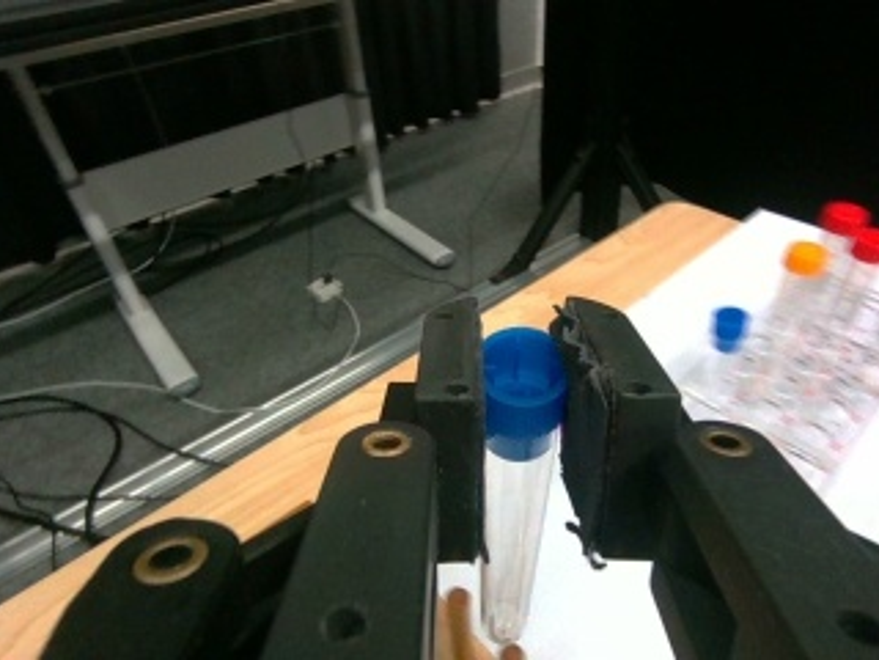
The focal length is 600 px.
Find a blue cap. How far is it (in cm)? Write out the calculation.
Position in the image: (523, 361)
Edges: (524, 328), (524, 460)
Apparent size = 460 - 328 = 132 px
Real size ≈ 2.1 cm
Depth = focal length * real size / apparent size = 600 * 2.1 / 132 = 9.5 cm
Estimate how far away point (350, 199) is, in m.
1.976
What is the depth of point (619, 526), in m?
0.079
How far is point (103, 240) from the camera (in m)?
1.394
